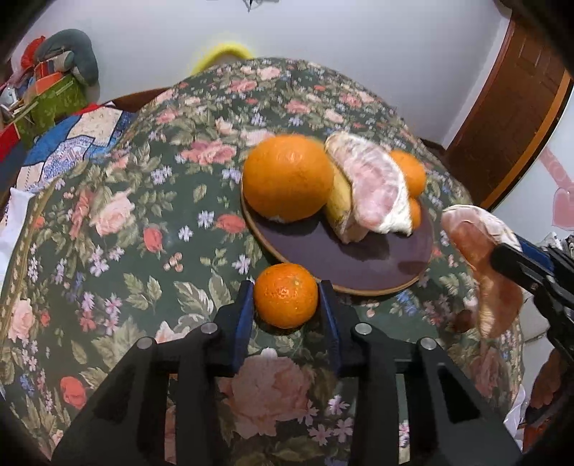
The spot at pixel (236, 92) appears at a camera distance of 15 inches.
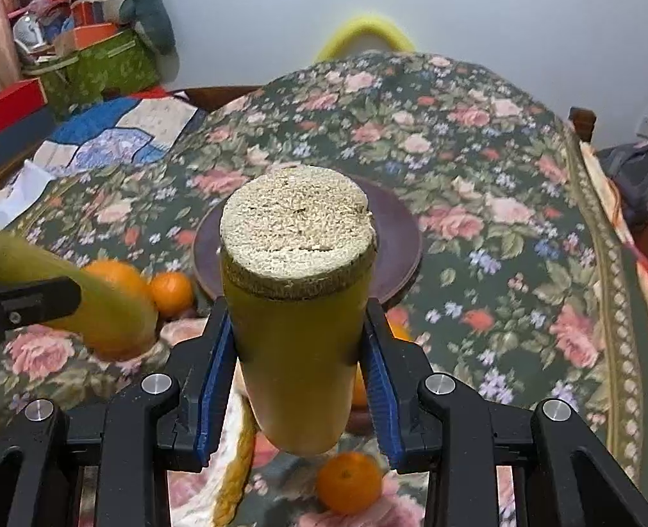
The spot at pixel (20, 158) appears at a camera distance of 34 inches.
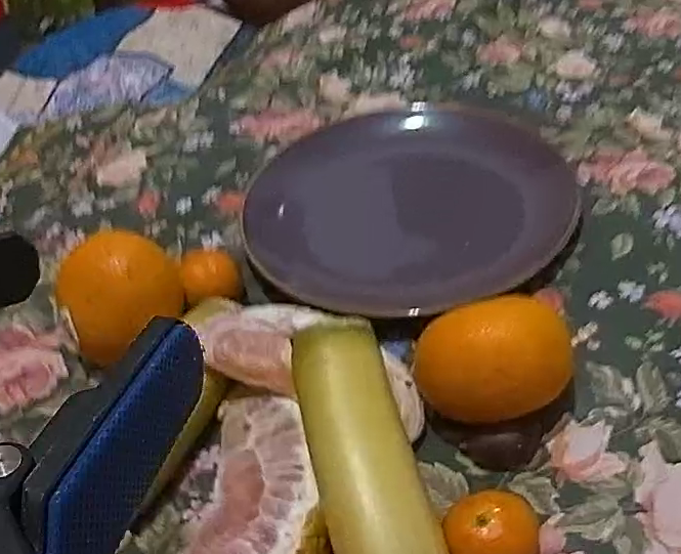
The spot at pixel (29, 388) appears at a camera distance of 12 inches.
